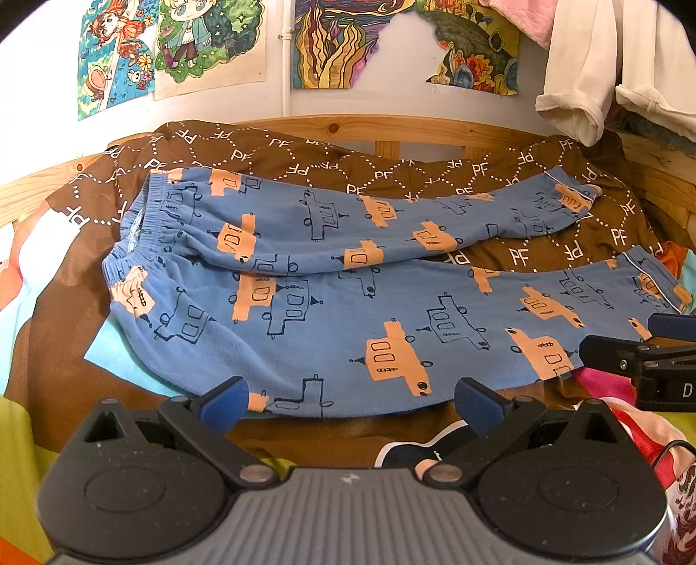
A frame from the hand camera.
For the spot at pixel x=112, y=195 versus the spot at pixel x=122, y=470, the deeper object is the spot at pixel x=112, y=195.
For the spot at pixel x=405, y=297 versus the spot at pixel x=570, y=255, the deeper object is the spot at pixel x=570, y=255.
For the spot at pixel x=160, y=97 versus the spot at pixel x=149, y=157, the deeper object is the spot at pixel x=160, y=97.
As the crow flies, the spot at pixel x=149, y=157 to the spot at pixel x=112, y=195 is 89 mm.
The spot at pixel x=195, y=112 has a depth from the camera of 552 mm.
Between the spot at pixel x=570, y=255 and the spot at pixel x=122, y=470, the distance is 497 mm.
